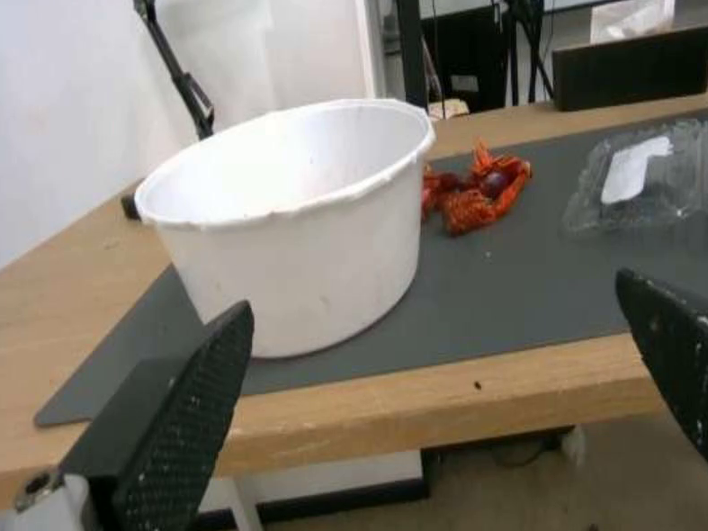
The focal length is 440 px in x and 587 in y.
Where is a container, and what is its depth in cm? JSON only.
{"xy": [288, 213], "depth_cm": 25.0}
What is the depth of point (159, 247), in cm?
54.1
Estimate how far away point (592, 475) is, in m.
1.141
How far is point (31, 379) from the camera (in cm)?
34.6
